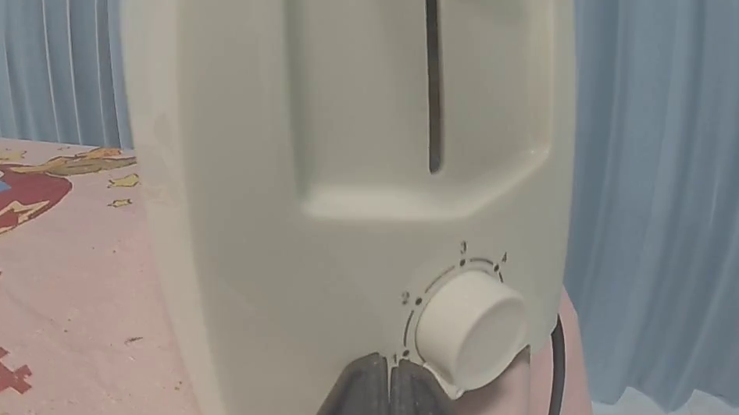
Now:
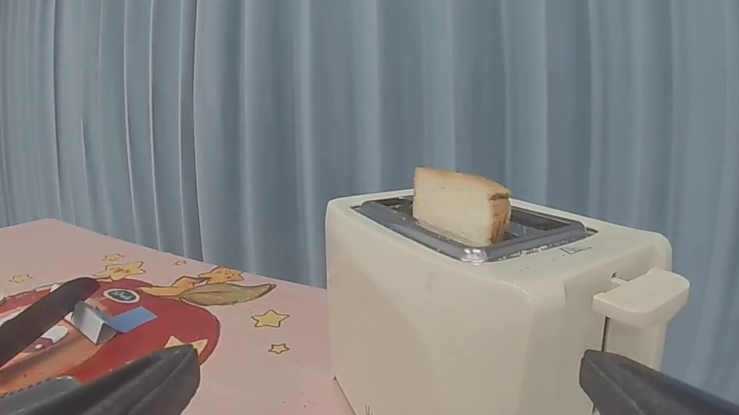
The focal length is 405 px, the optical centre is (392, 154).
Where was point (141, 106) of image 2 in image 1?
[60, 20]
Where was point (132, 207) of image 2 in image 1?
[54, 124]
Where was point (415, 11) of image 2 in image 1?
out of view
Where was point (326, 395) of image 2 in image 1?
[146, 240]
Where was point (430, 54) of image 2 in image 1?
out of view
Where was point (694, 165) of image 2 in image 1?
[642, 49]
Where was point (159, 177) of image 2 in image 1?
[80, 93]
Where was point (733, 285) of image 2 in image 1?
[685, 182]
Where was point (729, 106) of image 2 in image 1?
out of view
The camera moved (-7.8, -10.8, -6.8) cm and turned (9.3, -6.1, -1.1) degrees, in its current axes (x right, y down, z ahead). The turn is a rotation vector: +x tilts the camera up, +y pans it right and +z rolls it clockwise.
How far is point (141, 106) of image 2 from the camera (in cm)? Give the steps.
In image 1: (60, 20)
Lens distortion: too large to triangulate
Estimated depth ≈ 135.8 cm
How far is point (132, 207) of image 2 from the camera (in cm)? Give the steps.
In image 1: (54, 124)
Lens distortion: too large to triangulate
Estimated depth ≈ 143.9 cm
